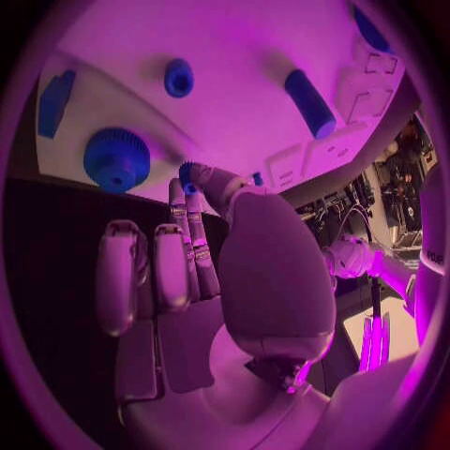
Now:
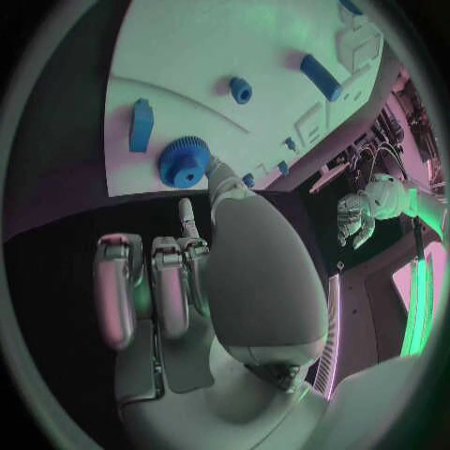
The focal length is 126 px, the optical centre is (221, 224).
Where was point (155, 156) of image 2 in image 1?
[80, 140]
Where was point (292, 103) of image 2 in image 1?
[266, 131]
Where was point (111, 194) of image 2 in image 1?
[41, 171]
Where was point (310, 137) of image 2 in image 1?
[281, 180]
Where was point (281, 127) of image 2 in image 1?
[248, 157]
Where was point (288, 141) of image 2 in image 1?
[255, 175]
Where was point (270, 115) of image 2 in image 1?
[234, 136]
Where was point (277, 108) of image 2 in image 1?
[246, 130]
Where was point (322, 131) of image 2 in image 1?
[295, 178]
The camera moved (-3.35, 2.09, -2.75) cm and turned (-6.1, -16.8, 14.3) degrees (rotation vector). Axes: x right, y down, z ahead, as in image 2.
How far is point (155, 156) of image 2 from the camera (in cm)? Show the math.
In image 1: (80, 140)
Lens distortion: too large to triangulate
Estimated depth ≈ 10.8 cm
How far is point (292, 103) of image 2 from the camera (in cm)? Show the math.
In image 1: (266, 131)
Lens distortion: too large to triangulate
Estimated depth ≈ 11.2 cm
